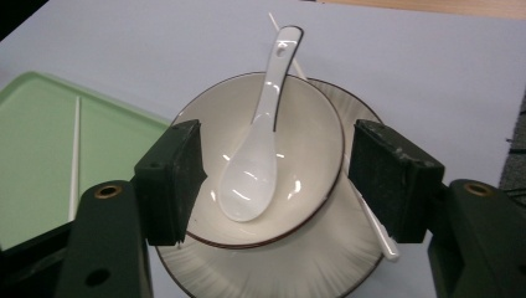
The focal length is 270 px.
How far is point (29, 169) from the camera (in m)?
0.312
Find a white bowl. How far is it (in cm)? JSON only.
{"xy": [309, 133], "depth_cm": 18.0}
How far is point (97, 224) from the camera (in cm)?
6.1
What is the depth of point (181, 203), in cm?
8.1
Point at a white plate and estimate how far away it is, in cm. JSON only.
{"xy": [314, 263], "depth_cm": 17.5}
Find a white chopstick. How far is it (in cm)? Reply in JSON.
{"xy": [73, 180], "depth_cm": 28.0}
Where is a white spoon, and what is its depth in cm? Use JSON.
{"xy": [247, 186], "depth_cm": 18.8}
